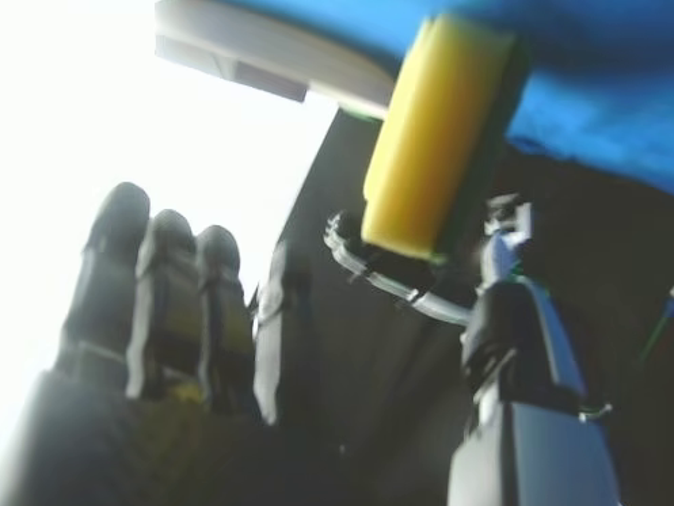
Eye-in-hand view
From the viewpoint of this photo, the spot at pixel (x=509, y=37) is 12.0 centimeters away.
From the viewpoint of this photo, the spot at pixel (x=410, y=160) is 13.1 centimeters away.
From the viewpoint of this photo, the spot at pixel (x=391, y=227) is 13.7 centimeters away.
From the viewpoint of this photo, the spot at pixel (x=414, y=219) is 13.5 centimeters away.
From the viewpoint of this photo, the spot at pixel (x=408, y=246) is 13.7 centimeters away.
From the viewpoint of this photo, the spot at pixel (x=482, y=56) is 12.1 centimeters away.
